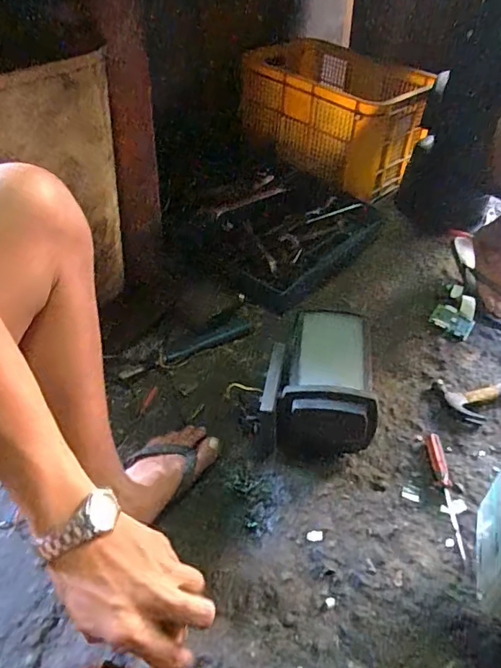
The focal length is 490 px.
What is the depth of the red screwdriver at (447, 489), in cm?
75.1
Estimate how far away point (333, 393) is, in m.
0.747
